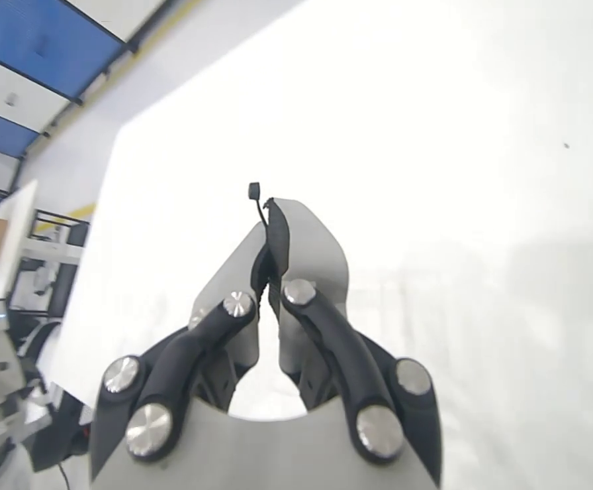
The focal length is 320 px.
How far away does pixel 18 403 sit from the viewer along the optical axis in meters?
0.212

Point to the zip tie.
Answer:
[258, 211]

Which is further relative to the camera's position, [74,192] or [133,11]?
[74,192]

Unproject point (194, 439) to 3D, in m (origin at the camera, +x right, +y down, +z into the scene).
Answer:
(-0.019, 0.036, 0.057)

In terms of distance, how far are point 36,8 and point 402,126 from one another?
326.9 centimetres

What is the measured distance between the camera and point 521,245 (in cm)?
20.3

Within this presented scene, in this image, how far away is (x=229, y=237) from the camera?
14.20 inches

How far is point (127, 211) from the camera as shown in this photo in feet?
1.746

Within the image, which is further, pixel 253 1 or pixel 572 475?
pixel 253 1

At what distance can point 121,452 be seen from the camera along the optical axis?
0.178 feet

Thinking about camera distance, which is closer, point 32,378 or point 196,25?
point 32,378

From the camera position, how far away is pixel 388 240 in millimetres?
251

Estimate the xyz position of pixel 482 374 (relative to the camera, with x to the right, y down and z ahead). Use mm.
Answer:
(116, 80, 201)

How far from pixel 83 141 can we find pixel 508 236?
3298 mm

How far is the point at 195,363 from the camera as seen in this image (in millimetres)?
68

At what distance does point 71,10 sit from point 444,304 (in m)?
3.247

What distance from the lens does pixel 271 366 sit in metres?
0.287

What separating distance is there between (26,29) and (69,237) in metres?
1.911
